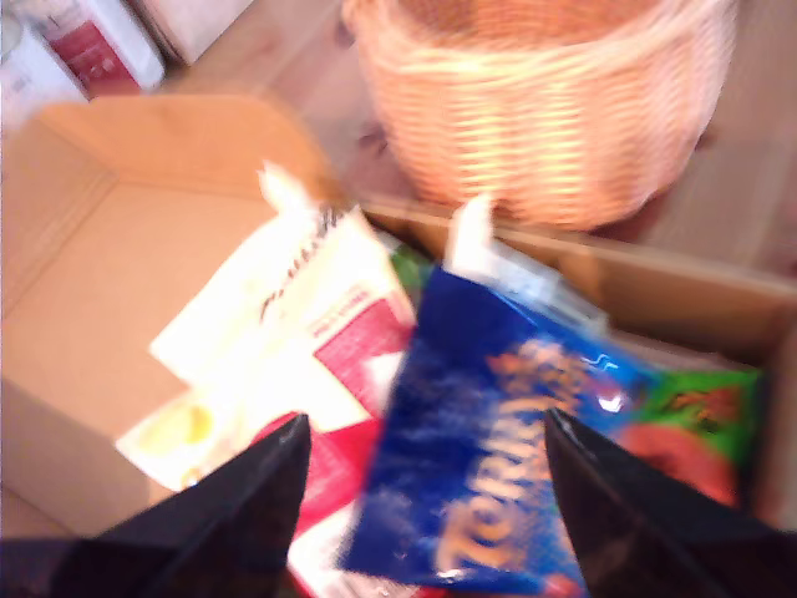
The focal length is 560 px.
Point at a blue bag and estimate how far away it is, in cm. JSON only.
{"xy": [461, 513], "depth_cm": 19.6}
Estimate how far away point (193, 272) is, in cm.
38.0
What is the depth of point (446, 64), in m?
0.245
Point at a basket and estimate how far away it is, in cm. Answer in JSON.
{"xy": [565, 109], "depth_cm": 25.0}
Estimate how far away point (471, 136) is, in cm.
27.1
